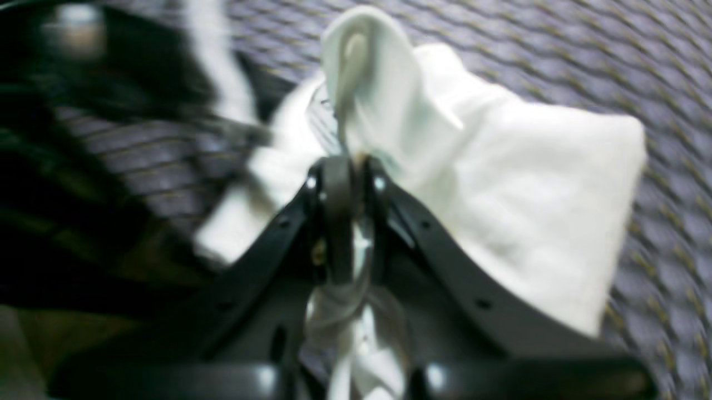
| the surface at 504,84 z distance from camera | 0.242 metres |
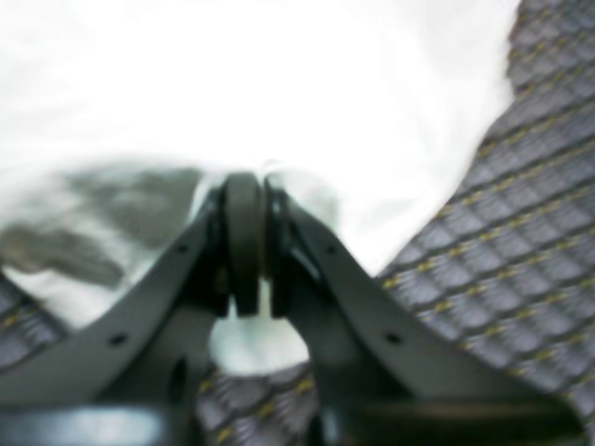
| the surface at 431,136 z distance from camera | 0.256 metres |
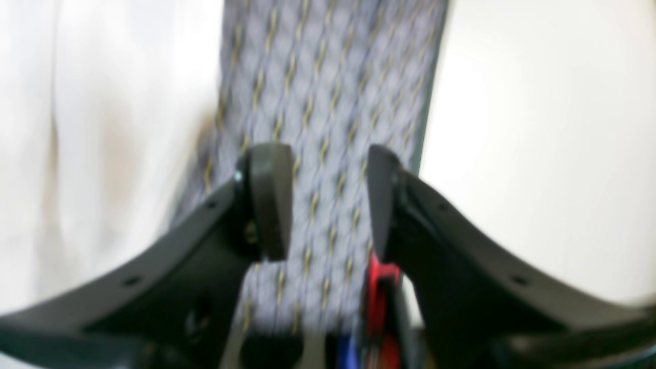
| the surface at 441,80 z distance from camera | 0.260 metres |
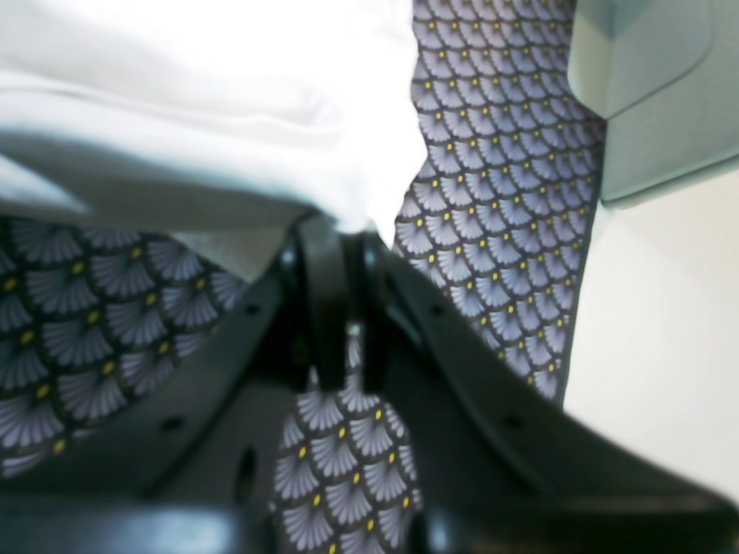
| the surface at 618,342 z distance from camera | 0.399 metres |
